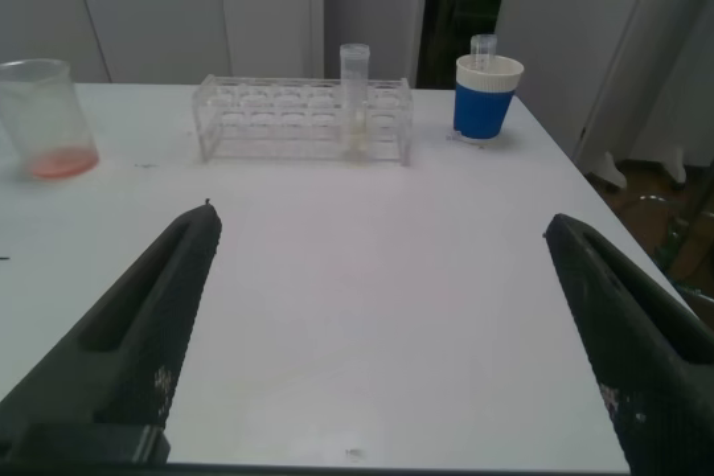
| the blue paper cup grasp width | 63 mm |
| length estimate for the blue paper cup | 90 mm |
